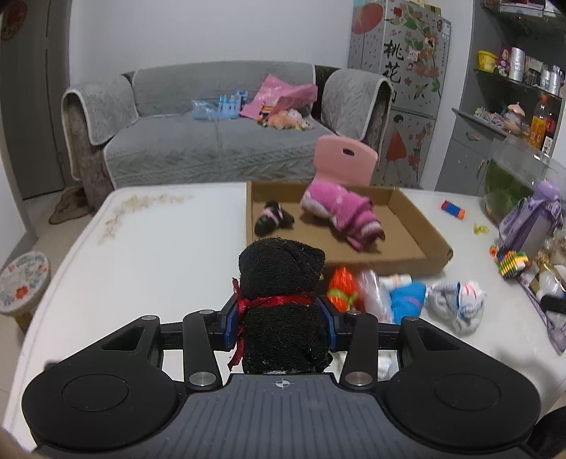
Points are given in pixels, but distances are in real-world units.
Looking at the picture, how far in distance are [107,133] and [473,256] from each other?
4.843ft

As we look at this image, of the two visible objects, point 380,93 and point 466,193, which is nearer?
point 380,93

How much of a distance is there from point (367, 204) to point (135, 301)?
37.4 centimetres

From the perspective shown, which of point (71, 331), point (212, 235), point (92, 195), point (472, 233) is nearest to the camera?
point (71, 331)

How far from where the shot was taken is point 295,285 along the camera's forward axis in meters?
0.12

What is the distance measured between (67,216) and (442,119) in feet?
7.76

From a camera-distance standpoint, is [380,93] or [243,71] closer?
[380,93]

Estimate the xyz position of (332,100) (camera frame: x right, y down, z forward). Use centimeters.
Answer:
(27.2, -75.6, 126.5)

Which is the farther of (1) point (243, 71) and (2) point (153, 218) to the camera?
(1) point (243, 71)

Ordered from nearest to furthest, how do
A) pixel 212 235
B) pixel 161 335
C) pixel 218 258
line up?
1. pixel 161 335
2. pixel 218 258
3. pixel 212 235

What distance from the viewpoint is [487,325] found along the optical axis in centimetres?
30.3

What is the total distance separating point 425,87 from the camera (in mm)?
1181

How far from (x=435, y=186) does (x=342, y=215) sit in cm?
137.2

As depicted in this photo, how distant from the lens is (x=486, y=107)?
3.474 ft

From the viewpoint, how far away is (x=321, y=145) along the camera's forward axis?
1.01 metres

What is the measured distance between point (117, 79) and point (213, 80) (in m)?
0.58

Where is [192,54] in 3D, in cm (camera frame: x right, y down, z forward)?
(-55.7, -116.9, 129.3)

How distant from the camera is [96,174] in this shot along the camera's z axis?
1.04 metres

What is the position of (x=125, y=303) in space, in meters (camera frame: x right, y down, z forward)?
(-0.207, 0.083, 0.302)

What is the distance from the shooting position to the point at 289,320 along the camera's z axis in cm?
10.6

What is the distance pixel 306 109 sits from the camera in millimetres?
1421

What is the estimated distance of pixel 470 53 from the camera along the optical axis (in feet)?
2.92

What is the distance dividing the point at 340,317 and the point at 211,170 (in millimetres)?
1121
